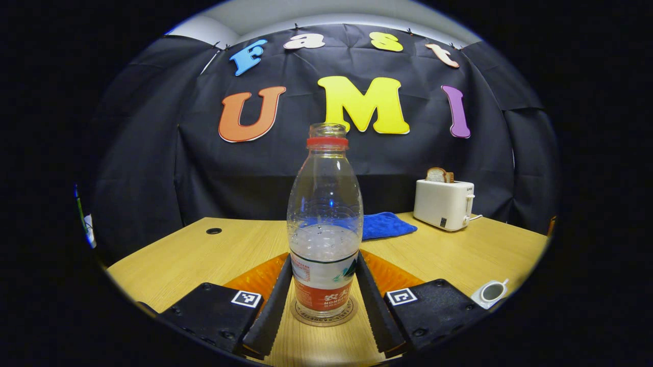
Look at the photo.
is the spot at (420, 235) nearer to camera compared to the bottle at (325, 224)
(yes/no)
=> No.
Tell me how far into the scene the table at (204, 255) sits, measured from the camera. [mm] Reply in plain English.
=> Relative to the camera, the table at (204, 255) sits at a depth of 262 millimeters.
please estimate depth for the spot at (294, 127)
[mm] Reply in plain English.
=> Seen from the camera, the spot at (294, 127) lies at a depth of 528 millimeters.
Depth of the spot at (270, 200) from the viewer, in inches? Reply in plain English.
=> The estimated depth of the spot at (270, 200) from the camera is 21.9 inches.
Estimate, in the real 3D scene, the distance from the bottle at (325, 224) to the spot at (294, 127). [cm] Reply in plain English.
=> The segment joining the bottle at (325, 224) and the spot at (294, 127) has a length of 51.5 centimeters.
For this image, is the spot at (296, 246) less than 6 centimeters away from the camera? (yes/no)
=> No.
